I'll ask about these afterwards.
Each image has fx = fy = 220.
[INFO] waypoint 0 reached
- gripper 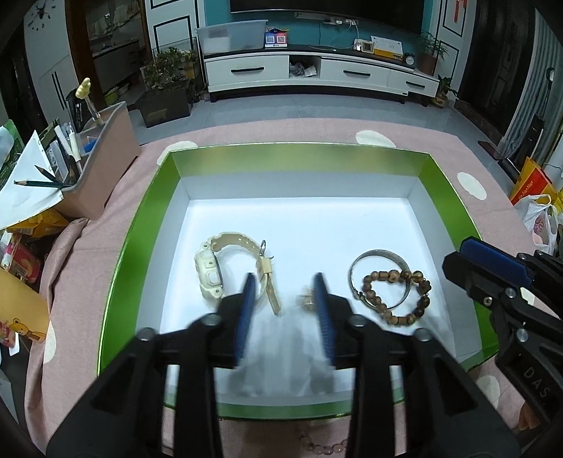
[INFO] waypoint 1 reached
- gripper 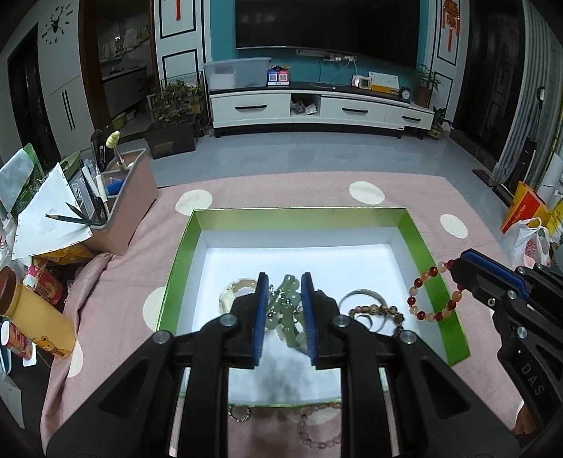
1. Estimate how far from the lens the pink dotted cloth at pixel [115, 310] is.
22.2 centimeters
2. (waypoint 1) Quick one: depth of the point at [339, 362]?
6.7 centimeters
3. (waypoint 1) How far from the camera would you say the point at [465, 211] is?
37.1 centimeters
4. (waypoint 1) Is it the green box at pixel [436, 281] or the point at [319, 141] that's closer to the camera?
the green box at pixel [436, 281]
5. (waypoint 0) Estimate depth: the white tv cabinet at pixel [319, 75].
135.0 centimeters
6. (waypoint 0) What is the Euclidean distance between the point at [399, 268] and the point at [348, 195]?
10.1 centimeters
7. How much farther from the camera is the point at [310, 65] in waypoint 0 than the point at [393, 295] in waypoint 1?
111.0 centimeters
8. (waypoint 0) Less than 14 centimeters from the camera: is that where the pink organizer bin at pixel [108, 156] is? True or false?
false
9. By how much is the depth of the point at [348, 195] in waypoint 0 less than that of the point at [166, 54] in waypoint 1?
98.1 centimeters
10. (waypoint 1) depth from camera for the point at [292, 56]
143.6 centimeters
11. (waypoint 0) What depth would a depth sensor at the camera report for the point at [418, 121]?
138.5 centimeters
